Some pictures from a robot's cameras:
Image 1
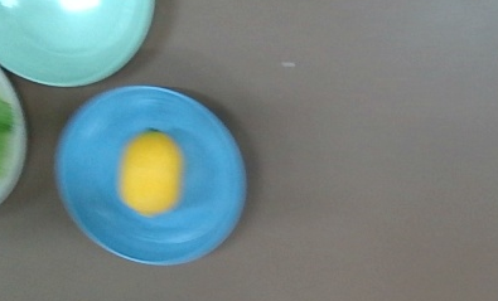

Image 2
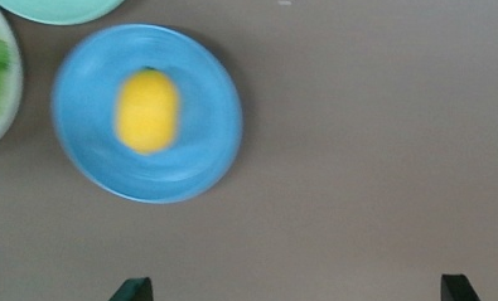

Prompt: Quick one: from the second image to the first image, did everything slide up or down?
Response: down

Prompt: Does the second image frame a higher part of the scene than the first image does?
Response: no

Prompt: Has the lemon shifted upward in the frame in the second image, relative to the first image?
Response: yes

